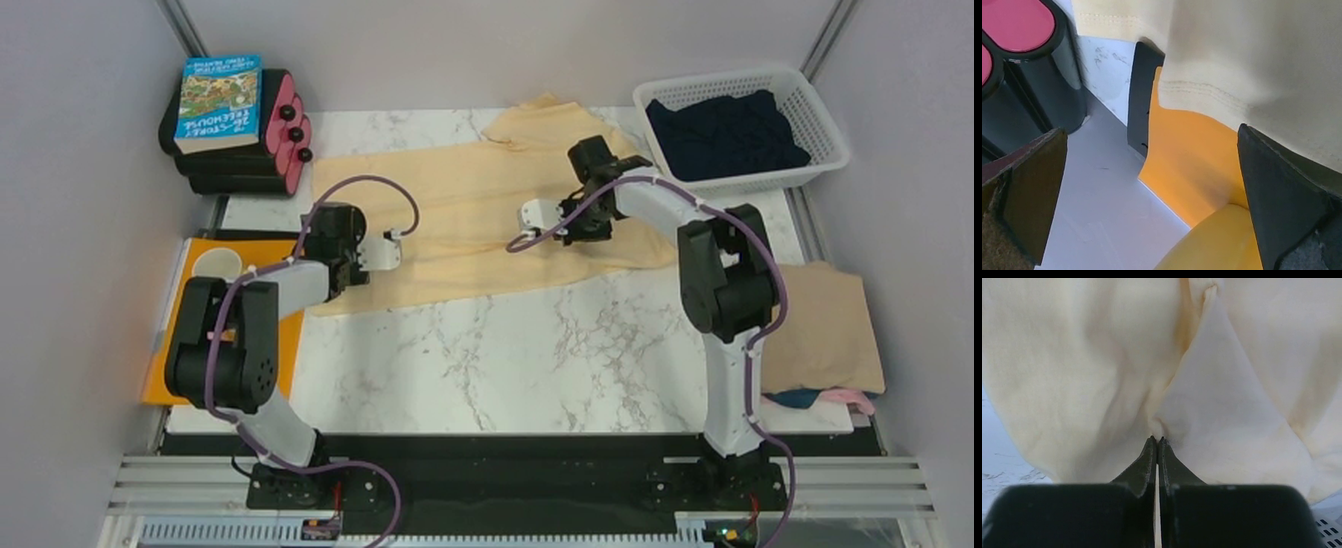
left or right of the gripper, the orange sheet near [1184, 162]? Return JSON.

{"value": "right"}

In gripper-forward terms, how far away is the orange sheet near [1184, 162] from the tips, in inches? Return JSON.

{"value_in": 1.8}

